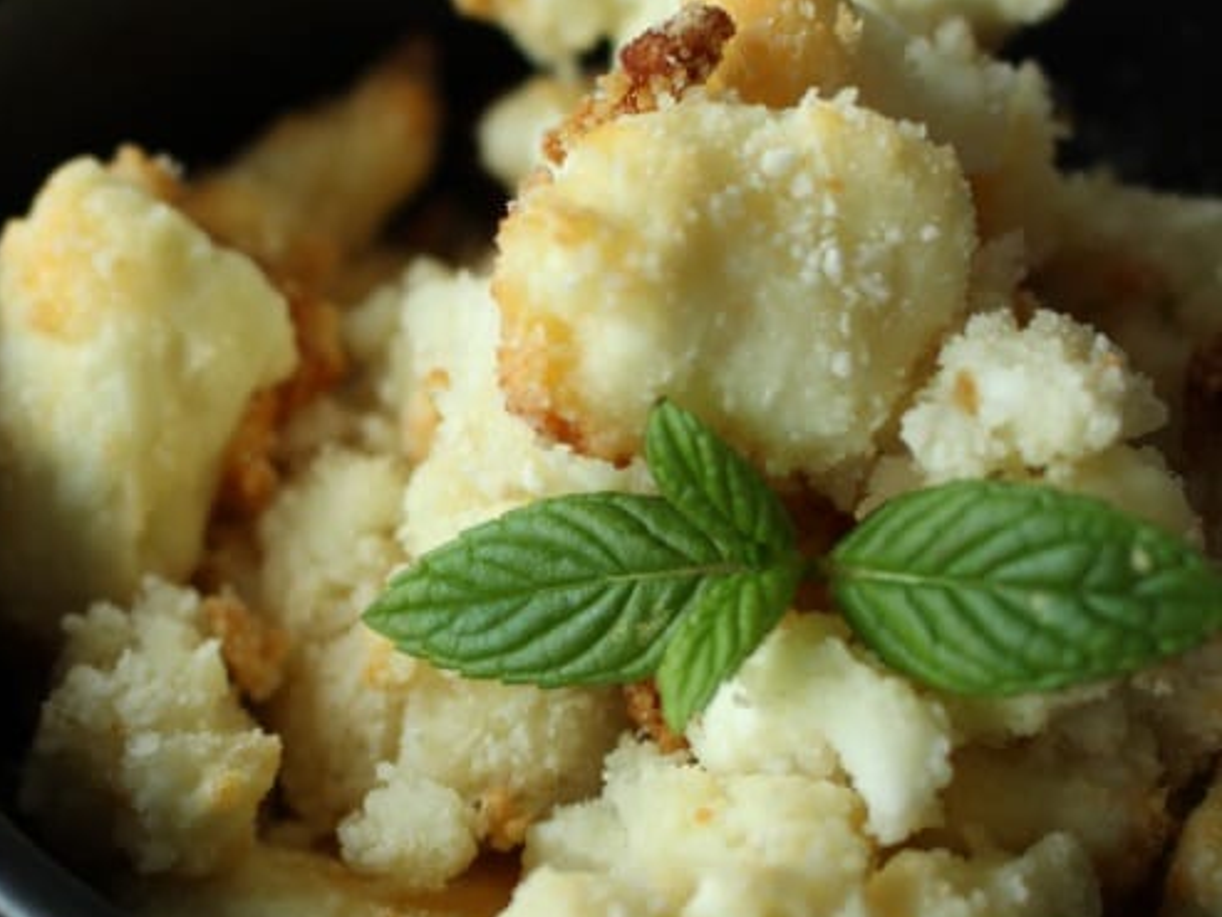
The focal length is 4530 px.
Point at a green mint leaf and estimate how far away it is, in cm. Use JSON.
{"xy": [608, 576], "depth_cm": 28.0}
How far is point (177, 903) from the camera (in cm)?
28.7
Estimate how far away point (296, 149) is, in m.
0.33
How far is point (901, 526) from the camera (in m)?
0.28
